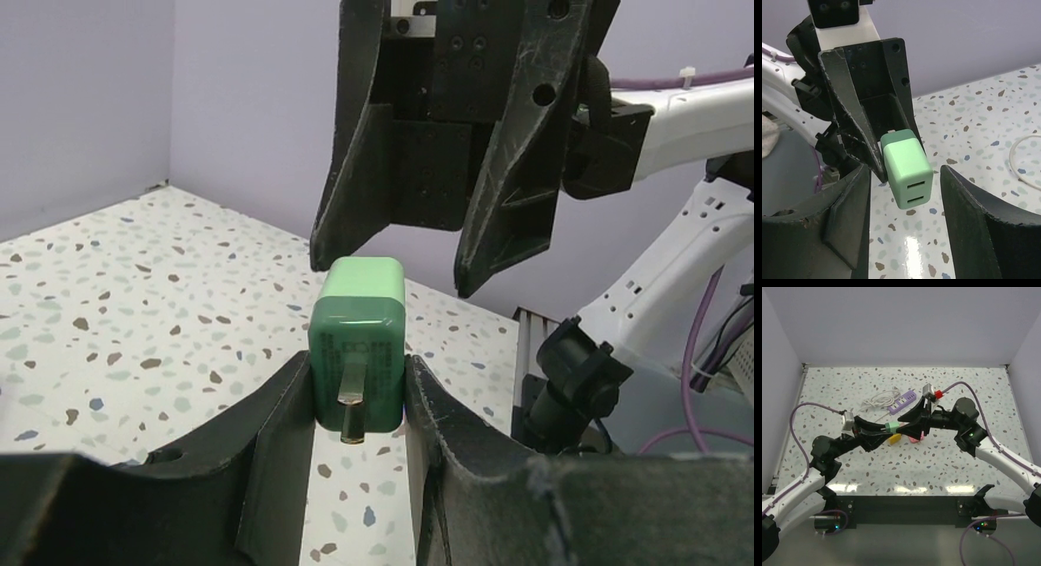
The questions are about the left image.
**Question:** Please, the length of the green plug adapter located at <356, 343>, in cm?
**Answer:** About 5.8 cm

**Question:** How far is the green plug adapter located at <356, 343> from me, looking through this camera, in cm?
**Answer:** About 12.4 cm

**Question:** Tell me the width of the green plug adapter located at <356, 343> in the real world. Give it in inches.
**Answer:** About 1.0 in

